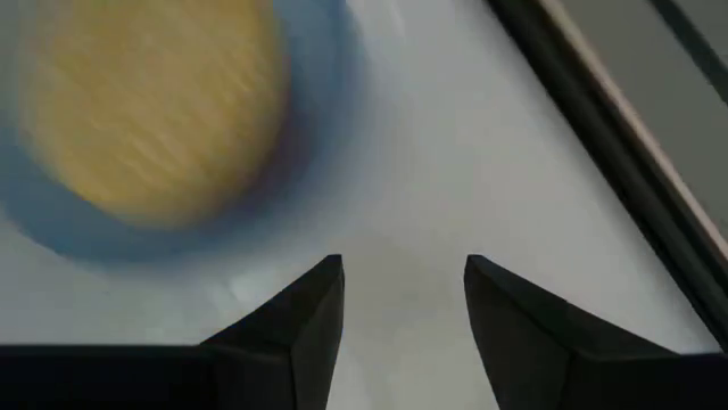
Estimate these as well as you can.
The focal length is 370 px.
Query: Camera-to-surface at <362, 262> range in metres? Round it. Just the number.
Result: 0.22
Query: Need to know if the surface at <644, 221> is further from the camera than the surface at <605, 351>.
Result: yes
Query: Between the surface at <79, 219> and the surface at <702, 289>, which is nearer the lens?
Result: surface at <79, 219>
